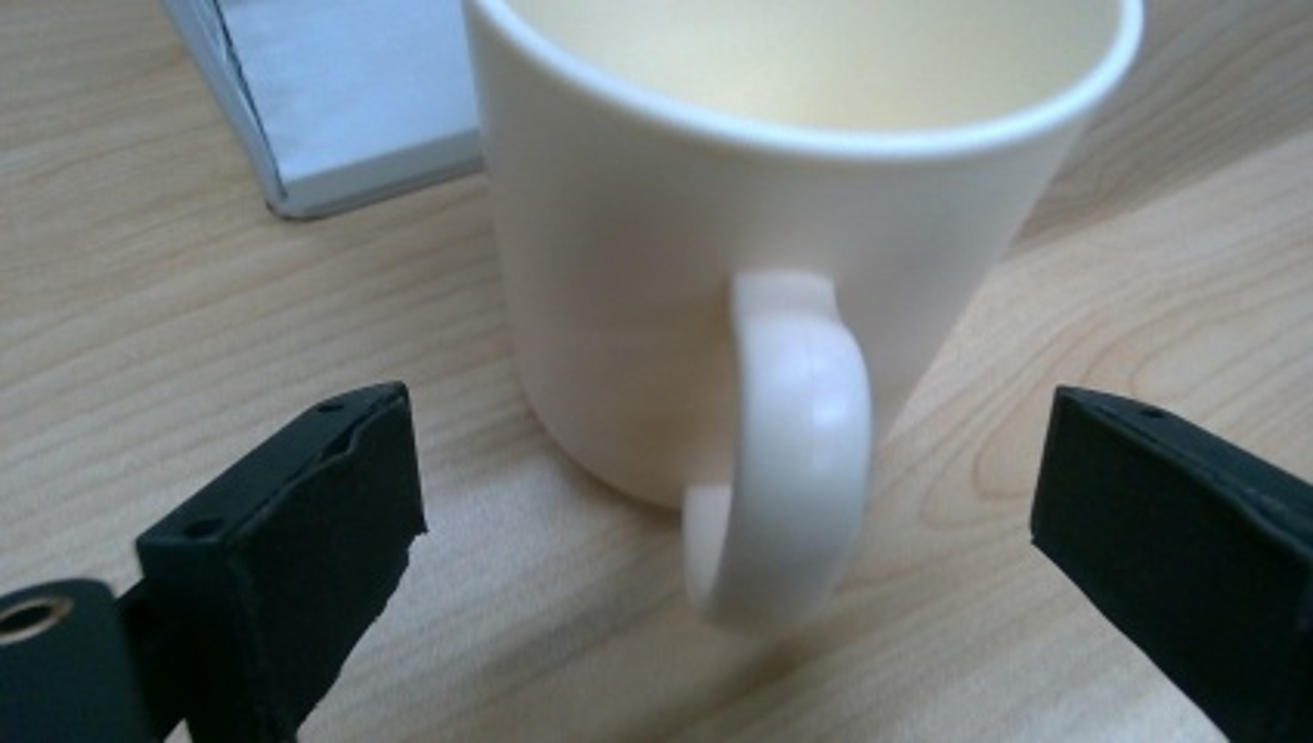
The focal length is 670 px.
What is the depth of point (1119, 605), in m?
0.08
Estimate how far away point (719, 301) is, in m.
0.08
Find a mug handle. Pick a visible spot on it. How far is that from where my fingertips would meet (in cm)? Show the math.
Where the fingertips would meet: pixel (714, 416), depth: about 11.4 cm
Mug handle: pixel (785, 450), depth: about 6.0 cm
Forward = object depth - fingertip depth = 6.0 - 11.4 = -5.4 cm
Right of the fingertips: about 0.2 cm
Down from the fingertips: about 0.0 cm
Total distance = sqrt(forward^2 + right^2 + down^2) = sqrt((-5.4)^2 + 0.2^2 + 0.0^2) = 5.4 cm
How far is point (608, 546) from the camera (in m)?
0.13
